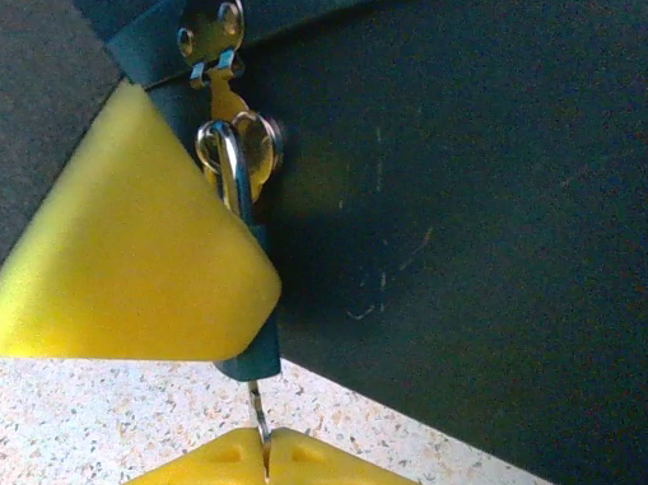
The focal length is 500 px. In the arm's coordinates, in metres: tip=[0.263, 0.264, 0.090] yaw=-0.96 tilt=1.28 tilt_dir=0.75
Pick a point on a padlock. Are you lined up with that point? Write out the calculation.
Padlock: at (259, 359)
Spot straight below the gripper: (267, 456)
Gap right in the image ~ 0.010 m
Gap up in the image ~ 0.004 m
Image right, in the arm's axes = (cos(yaw), sin(yaw)) = (cos(-0.96), sin(-0.96)) = (0.574, -0.819)
Image up, in the arm's axes = (-sin(yaw), cos(yaw)) = (0.819, 0.574)
Move = gap right * image right + gap up * image up = 0.010 * (0.574, -0.819) + 0.004 * (0.819, 0.574) = (0.009, -0.006) m
Target = tip + move = (0.263, 0.264) + (0.009, -0.006) = (0.272, 0.258) m
Length of the move = sqrt(0.009**2 + (-0.006)**2) = 0.011 m
Lined up (within 0.02 m)? 0.011 < 0.02, so yes
